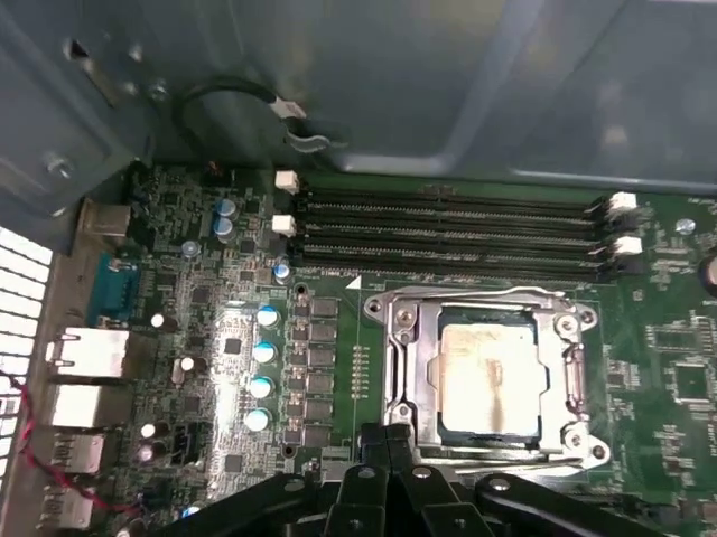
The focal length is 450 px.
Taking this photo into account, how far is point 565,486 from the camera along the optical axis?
17.7cm

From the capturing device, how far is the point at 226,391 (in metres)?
0.181

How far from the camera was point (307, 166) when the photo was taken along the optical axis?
20.4cm

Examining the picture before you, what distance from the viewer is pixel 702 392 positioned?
190mm

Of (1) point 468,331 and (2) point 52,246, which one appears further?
(1) point 468,331

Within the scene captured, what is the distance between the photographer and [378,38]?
13.4 cm

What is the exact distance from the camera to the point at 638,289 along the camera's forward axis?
20.0cm

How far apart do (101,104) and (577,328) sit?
19.5 cm

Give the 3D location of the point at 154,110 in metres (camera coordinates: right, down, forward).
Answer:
(-0.074, -0.060, 0.161)

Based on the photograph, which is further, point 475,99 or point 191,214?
point 191,214

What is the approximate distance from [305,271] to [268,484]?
0.104 m

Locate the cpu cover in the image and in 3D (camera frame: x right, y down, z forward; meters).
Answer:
(409, 337), at (0.022, 0.027, 0.186)

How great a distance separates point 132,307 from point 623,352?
21.2 cm

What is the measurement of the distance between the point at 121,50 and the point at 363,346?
135 millimetres

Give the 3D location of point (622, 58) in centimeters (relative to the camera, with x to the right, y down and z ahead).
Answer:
(8.1, -6.5, 13.3)

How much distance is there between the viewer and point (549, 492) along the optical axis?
103mm

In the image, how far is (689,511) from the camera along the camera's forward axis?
17.8cm

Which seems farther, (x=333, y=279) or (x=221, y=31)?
(x=333, y=279)
